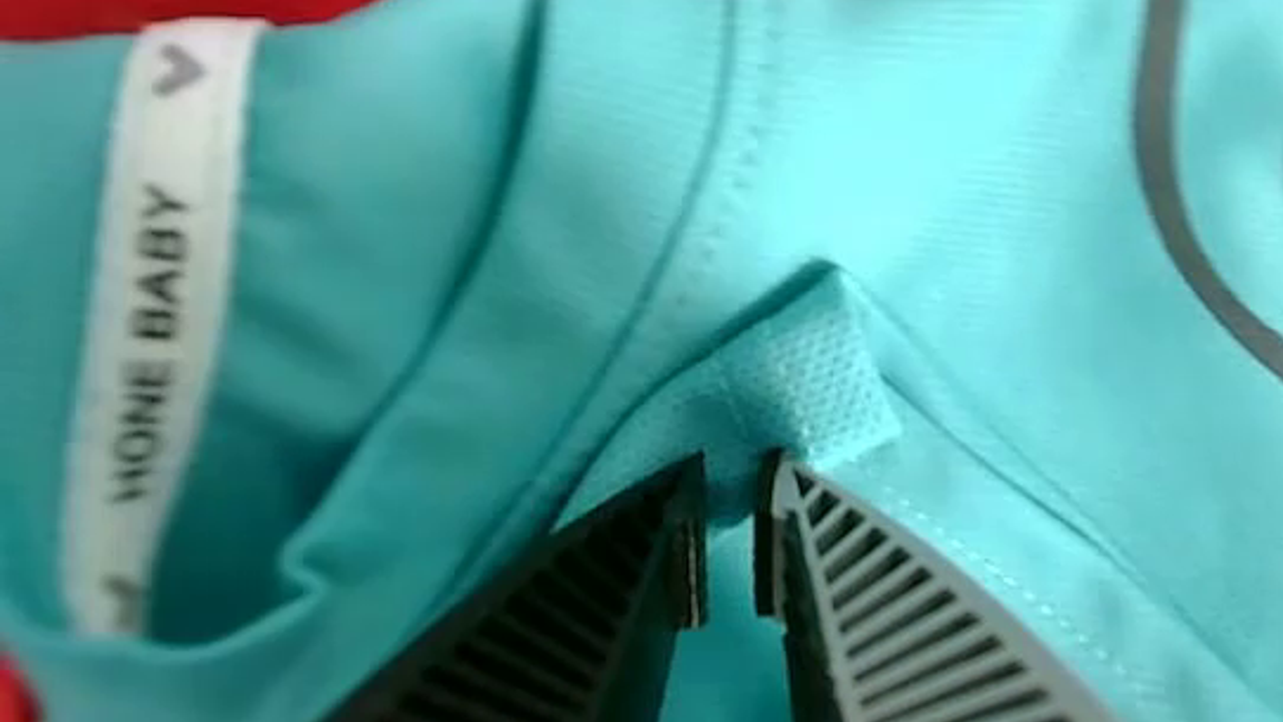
Along its longest axis, the white neck label measures 0.071 m.
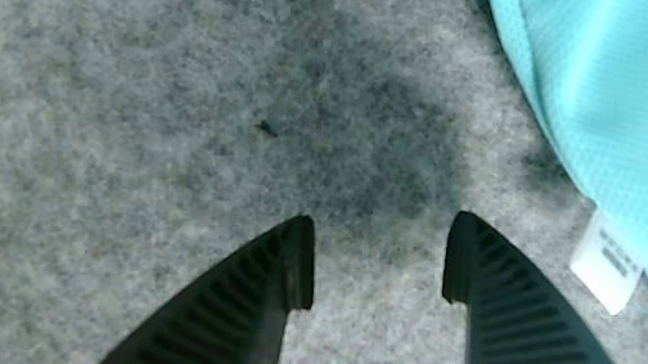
Along its longest axis, the small white care tag measures 0.017 m.
